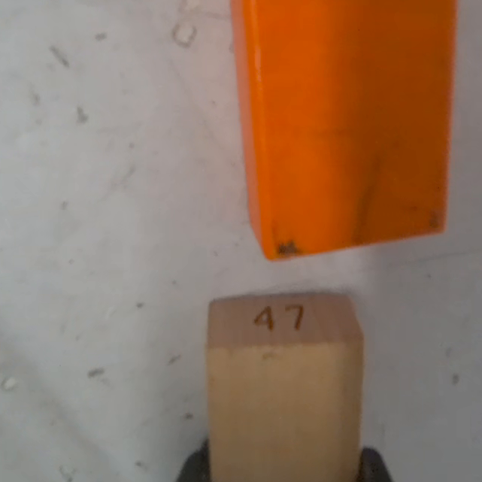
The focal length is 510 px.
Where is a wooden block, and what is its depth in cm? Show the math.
Position in the image: (285, 344)
Opposite edges: (211, 468), (358, 468)
Size in the image = 358 − 211 = 147 px
Actual size ≈ 2.4 cm
Distance = focal length × actual size / size in the image = 510 × 2.4 / 147 = 8.3 cm
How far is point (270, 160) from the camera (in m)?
0.067
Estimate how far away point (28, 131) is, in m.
0.072
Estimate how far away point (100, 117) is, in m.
0.073
